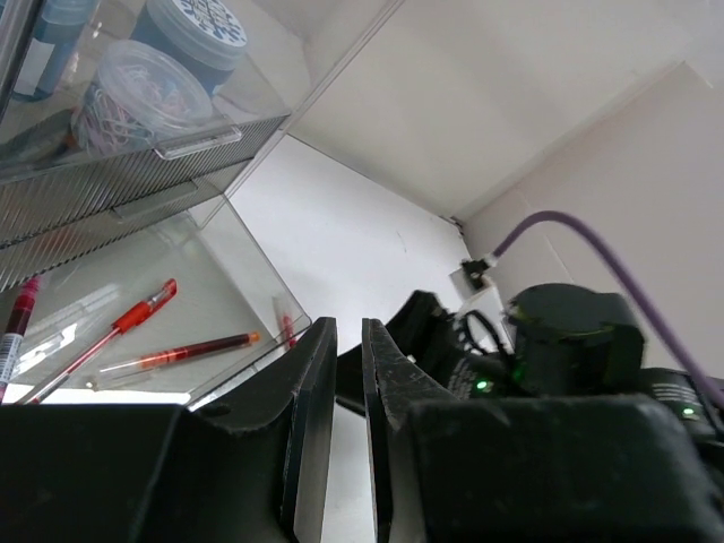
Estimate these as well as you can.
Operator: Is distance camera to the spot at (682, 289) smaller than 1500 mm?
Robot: Yes.
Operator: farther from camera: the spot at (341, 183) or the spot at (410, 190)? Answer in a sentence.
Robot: The spot at (410, 190) lies farther out.
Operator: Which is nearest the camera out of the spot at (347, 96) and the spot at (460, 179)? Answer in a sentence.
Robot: It's the spot at (347, 96).
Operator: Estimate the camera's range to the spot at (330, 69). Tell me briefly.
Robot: Maybe 322 mm.
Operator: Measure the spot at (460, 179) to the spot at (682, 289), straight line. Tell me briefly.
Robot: 436 mm
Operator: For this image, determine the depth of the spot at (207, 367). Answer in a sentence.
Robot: Its depth is about 354 mm.
